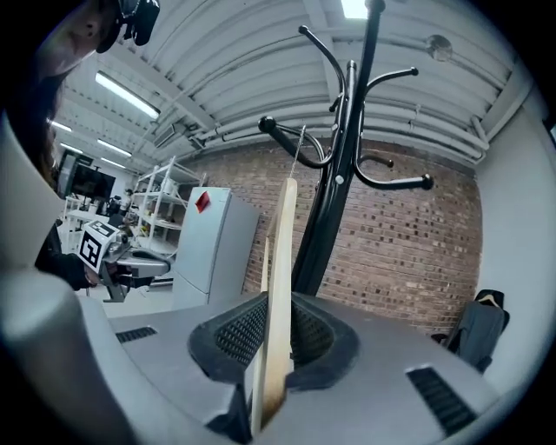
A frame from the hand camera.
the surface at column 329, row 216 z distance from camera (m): 0.18
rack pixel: column 334, row 188
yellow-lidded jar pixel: Not in frame.
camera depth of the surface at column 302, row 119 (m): 1.20
